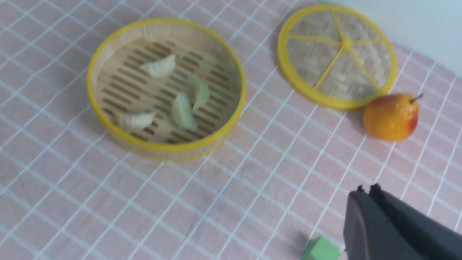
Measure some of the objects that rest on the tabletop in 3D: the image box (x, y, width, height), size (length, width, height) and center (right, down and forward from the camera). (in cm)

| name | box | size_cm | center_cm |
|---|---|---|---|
| orange pear | [362, 94, 61, 48] | [7.0, 5.1, 8.9] | [24.7, -1.4, 51.3] |
| bamboo steamer basket | [87, 19, 159, 142] | [21.8, 21.6, 6.1] | [-9.2, -5.9, 50.2] |

